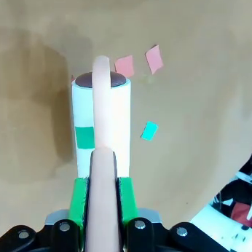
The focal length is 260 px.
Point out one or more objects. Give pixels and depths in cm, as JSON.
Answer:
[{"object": "scraps", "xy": [124, 66], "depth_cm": 27.5}, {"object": "roller", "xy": [100, 116], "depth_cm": 15.4}]

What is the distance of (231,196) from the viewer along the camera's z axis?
2229mm

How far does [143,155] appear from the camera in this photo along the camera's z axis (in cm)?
35.1

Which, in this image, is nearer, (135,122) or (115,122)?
(115,122)

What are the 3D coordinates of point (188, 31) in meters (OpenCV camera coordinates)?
(0.091, -0.132, 0.350)

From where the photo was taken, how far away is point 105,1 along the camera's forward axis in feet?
0.767

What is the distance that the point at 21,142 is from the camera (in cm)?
21.7

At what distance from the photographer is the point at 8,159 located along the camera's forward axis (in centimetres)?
21.2

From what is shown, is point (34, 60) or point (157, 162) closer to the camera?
point (34, 60)

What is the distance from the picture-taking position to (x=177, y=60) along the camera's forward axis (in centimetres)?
34.7

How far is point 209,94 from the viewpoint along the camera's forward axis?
1.476 ft

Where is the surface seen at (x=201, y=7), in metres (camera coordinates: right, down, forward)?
(0.116, -0.176, 0.358)

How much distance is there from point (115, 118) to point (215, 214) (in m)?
0.785

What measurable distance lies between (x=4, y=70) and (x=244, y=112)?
61.4cm

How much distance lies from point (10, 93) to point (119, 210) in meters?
0.136

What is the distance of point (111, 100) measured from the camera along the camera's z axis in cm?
15.7

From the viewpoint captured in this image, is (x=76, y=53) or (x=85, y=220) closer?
(x=85, y=220)

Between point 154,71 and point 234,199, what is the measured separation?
2239 millimetres
